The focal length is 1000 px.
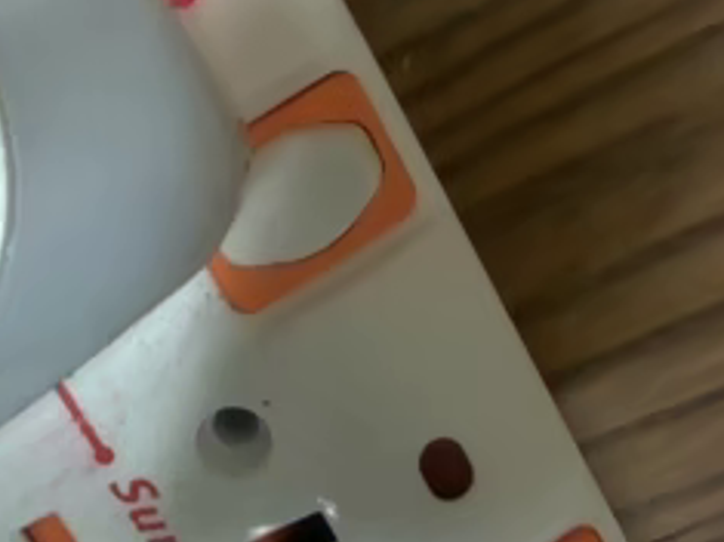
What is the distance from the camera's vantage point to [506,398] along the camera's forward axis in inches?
4.11

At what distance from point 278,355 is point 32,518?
0.031m

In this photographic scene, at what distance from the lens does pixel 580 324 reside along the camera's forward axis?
0.126 meters

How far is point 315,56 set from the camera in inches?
3.75

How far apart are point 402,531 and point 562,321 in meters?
0.036

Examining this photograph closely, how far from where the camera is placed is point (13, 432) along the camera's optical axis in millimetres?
95

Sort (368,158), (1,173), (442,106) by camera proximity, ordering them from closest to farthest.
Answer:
1. (1,173)
2. (368,158)
3. (442,106)

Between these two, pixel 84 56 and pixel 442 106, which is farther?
pixel 442 106

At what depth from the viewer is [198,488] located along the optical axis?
99 mm

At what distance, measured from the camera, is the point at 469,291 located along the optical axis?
10.3 centimetres

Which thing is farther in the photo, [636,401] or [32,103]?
[636,401]

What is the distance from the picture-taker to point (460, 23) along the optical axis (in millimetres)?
116

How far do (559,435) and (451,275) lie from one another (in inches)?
0.85

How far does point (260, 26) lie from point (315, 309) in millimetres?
27

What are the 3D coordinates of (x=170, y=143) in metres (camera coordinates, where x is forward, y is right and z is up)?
(0.063, -0.012, 0.008)

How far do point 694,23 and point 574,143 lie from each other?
17mm

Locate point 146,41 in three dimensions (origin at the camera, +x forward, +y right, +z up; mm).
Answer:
(61, -13, 14)

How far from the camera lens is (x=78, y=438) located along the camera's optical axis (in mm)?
96

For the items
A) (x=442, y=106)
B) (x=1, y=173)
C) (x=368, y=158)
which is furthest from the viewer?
(x=442, y=106)

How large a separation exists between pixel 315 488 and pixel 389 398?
1.2 cm

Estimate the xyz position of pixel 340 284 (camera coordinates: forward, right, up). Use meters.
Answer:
(0.097, -0.002, -0.001)

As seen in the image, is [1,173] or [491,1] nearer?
[1,173]

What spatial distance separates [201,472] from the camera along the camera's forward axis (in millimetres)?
98
